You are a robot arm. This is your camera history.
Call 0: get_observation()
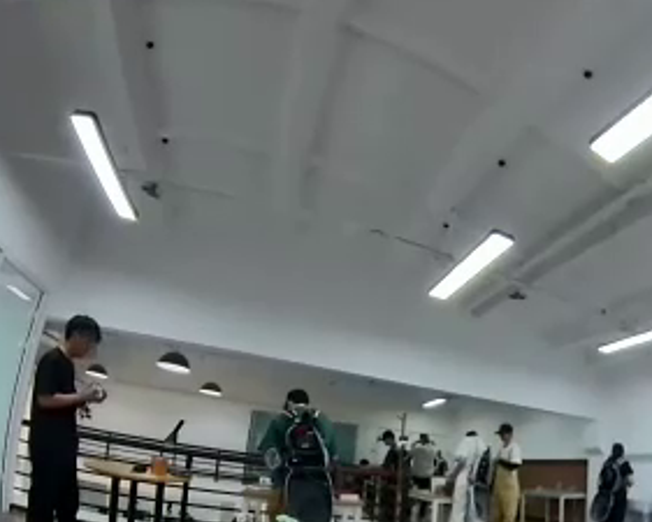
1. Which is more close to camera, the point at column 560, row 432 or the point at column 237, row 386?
The point at column 560, row 432 is in front.
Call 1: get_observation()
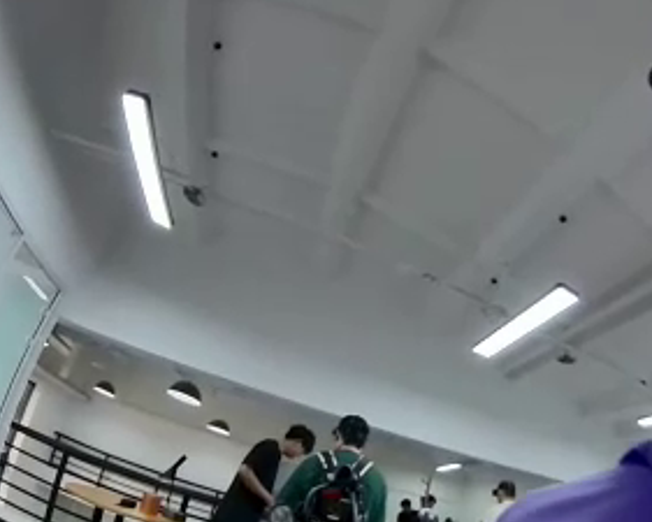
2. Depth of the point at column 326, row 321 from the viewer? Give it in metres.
Its depth is about 4.00 meters.
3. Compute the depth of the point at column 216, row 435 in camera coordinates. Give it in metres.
5.45 meters from the camera.
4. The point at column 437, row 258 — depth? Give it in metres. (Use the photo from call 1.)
About 3.38 meters.
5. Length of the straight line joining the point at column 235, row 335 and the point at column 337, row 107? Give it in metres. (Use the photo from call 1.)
Straight line: 2.34 meters.
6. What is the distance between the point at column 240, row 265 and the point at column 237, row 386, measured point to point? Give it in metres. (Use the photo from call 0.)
About 2.67 meters.
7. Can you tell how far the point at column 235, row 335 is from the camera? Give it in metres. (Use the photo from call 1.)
3.78 meters.
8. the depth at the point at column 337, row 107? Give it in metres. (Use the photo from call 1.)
2.78 meters from the camera.
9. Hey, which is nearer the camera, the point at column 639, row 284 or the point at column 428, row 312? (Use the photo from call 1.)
The point at column 639, row 284 is closer to the camera.
